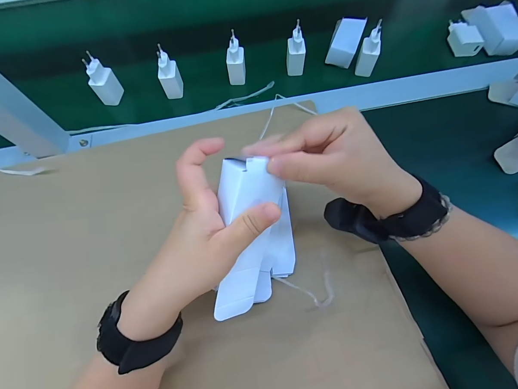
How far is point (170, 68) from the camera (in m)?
0.413
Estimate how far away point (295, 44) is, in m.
0.425
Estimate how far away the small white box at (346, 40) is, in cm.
47.5
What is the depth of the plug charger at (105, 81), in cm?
42.4
